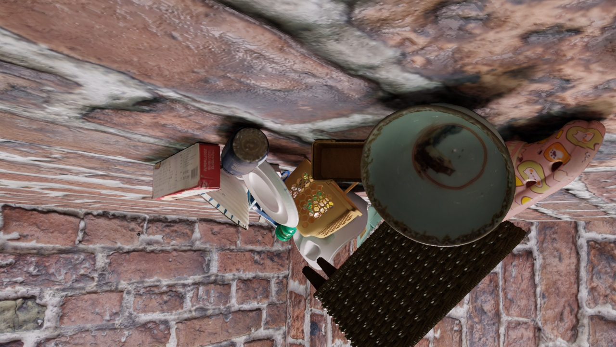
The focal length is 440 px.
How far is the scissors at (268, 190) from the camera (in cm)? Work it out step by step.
Opposite edges: (250, 172), (278, 211)
Real size across the view: about 10.5 cm
Size in the image = sqrt((278 - 250)^2 + (211 - 172)^2) = 48 px
Depth = focal length * real size / size in the image = 440 * 10.5 / 48 = 96.2 cm
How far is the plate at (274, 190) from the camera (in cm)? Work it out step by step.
Opposite edges: (254, 168), (294, 227)
Real size across the view: about 12.1 cm
Size in the image = sqrt((294 - 254)^2 + (227 - 168)^2) = 71 px
Depth = focal length * real size / size in the image = 440 * 12.1 / 71 = 75.0 cm
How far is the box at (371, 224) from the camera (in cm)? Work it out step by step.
Opposite edges: (372, 205), (357, 247)
Real size across the view: about 12.0 cm
Size in the image = sqrt((372 - 357)^2 + (247 - 205)^2) = 45 px
Depth = focal length * real size / size in the image = 440 * 12.0 / 45 = 117.3 cm
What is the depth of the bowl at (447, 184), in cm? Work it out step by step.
Opposite edges: (360, 175), (515, 175)
Real size across the view: about 17.3 cm
Size in the image = 515 - 360 = 155 px
Depth = focal length * real size / size in the image = 440 * 17.3 / 155 = 49.1 cm
